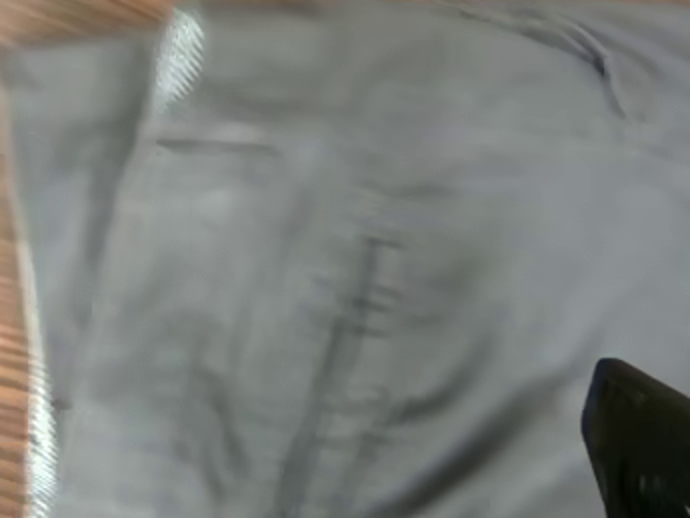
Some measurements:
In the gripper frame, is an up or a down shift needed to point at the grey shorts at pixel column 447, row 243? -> down
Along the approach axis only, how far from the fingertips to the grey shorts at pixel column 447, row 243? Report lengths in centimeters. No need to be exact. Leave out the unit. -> 16
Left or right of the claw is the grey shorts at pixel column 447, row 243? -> right
